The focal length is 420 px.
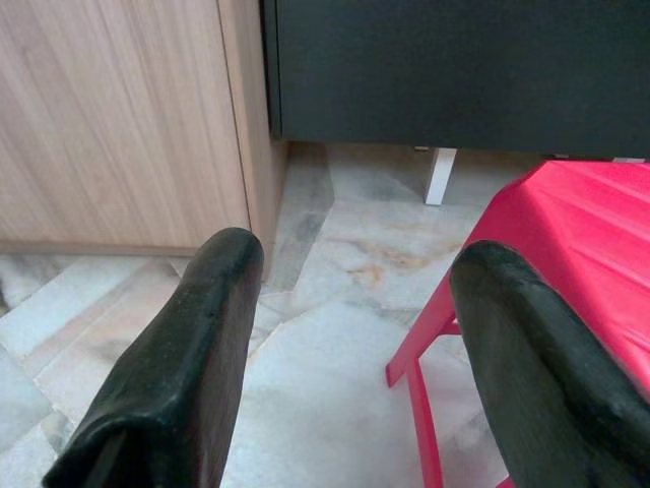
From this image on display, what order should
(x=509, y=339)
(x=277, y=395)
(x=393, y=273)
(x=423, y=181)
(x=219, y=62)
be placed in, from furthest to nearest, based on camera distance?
(x=423, y=181), (x=393, y=273), (x=277, y=395), (x=219, y=62), (x=509, y=339)

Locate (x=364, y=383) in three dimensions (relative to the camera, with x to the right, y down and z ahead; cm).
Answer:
(5.8, 23.5, 68.2)

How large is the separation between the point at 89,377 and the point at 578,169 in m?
0.740

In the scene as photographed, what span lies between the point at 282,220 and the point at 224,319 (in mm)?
883

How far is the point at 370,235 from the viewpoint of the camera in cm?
92.8

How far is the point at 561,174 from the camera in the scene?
0.353 meters

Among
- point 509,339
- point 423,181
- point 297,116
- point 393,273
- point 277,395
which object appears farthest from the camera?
point 423,181

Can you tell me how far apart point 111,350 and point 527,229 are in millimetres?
680

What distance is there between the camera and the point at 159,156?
609mm

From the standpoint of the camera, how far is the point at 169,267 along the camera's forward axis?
2.739ft

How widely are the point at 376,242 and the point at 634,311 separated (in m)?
0.668

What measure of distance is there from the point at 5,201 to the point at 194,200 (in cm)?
31.9

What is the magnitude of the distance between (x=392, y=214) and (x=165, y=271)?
51.8 cm

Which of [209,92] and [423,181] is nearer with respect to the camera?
[209,92]

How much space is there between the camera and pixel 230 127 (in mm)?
572

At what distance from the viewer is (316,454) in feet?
1.980

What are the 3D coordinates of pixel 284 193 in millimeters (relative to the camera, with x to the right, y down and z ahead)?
(-107, -116, 1013)

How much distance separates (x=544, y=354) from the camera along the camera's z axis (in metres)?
0.064

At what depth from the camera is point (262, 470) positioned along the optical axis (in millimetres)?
587

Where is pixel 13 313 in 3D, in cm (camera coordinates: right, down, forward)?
(-57.2, 13.2, 74.5)

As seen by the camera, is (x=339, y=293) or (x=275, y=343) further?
(x=339, y=293)

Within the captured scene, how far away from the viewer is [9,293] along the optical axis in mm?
776

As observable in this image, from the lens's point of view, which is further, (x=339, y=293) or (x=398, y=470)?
(x=339, y=293)
